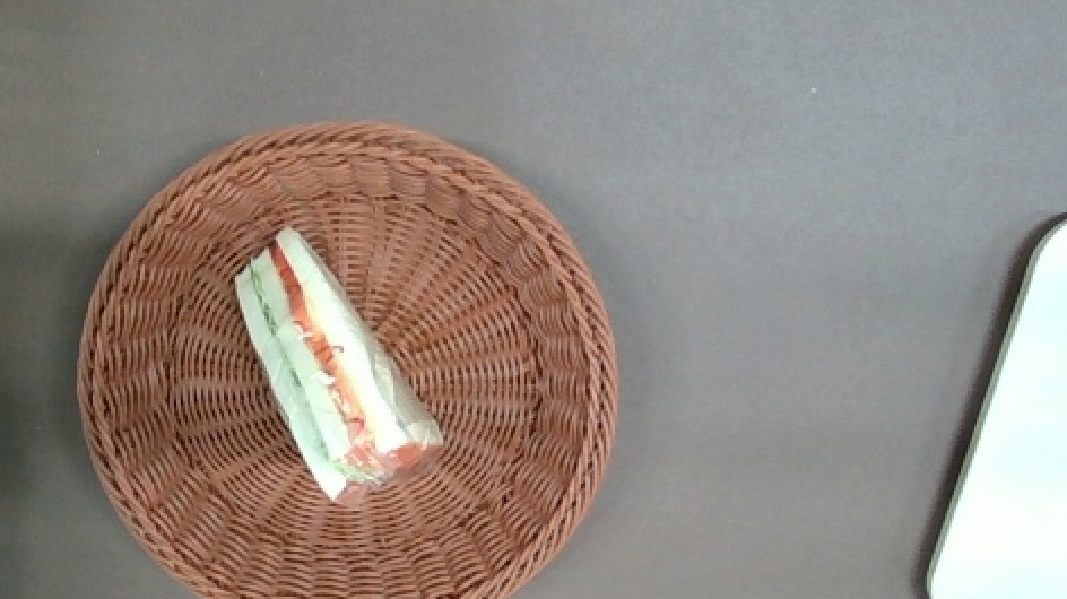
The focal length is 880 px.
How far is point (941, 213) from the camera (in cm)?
50.0
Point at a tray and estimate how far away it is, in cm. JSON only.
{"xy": [1045, 459], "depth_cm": 53.9}
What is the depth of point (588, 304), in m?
0.46
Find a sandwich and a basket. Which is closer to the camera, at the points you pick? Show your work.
Sandwich: at (337, 367), depth ~ 42.7 cm
Basket: at (134, 437), depth ~ 50.2 cm
Compare the depths: 42.7 < 50.2
Answer: sandwich
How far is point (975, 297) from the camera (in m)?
0.51
